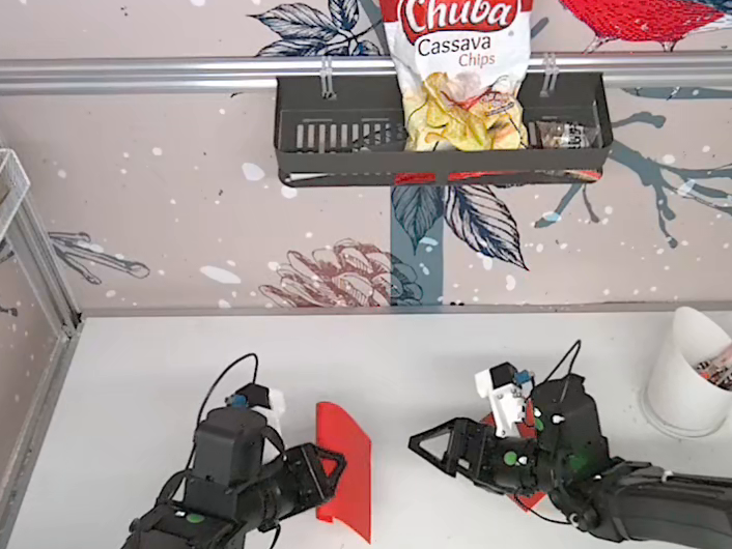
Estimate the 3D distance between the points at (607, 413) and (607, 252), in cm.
28.3
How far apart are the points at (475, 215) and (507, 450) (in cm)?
46.8
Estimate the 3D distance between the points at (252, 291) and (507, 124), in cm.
54.4
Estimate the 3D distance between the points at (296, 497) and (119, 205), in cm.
59.2
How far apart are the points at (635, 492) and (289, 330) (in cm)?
73.0
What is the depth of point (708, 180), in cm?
113.5
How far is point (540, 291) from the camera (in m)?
1.267
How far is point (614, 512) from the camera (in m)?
0.709
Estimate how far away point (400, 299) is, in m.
1.278
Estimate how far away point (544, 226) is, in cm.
119.3
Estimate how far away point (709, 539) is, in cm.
60.3
